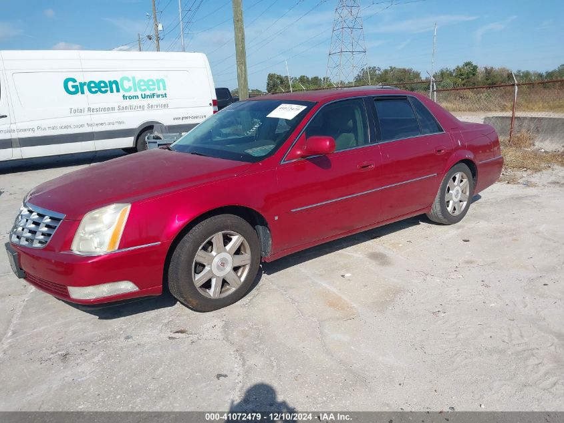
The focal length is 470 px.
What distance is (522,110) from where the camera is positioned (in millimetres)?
15896

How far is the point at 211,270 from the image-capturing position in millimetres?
3484

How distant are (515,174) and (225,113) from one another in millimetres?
5828

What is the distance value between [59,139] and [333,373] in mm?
8981

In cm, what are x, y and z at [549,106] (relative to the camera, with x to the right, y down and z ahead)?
(802, -314, 1394)

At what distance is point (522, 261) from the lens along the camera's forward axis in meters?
4.45

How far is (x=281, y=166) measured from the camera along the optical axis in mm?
3826

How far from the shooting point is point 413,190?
488 centimetres

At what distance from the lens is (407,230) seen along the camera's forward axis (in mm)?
5454

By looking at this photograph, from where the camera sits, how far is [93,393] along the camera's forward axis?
2.69 meters

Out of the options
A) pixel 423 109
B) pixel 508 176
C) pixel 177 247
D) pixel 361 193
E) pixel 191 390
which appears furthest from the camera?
pixel 508 176

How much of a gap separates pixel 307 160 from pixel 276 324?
1.41m

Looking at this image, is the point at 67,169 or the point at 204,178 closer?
the point at 204,178

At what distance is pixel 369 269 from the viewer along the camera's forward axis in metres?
4.33

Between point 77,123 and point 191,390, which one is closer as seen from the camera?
point 191,390

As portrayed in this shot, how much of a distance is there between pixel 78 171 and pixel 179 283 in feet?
5.17

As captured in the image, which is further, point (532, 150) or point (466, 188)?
point (532, 150)

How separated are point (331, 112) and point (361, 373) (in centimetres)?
243

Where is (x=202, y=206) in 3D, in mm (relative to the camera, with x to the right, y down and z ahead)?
(-575, -34, 3349)

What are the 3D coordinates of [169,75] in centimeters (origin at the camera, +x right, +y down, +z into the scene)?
(-268, -325, 1108)

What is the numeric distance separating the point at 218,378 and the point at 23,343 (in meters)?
1.51

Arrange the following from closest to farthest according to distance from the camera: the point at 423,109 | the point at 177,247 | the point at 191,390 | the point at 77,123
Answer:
the point at 191,390 < the point at 177,247 < the point at 423,109 < the point at 77,123

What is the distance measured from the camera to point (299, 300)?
3760 millimetres
